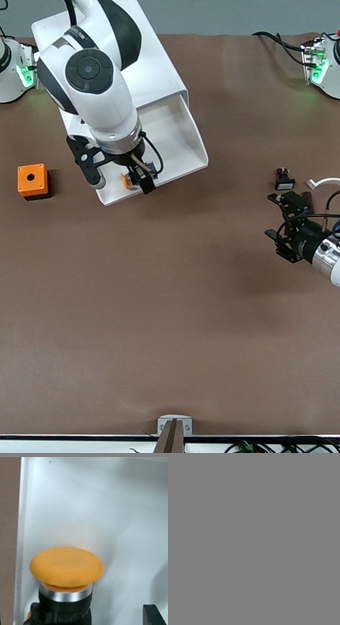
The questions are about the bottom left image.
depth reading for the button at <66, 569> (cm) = 13.3
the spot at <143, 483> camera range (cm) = 13.3
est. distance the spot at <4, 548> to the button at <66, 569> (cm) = 27.3
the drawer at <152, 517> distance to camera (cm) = 14.5
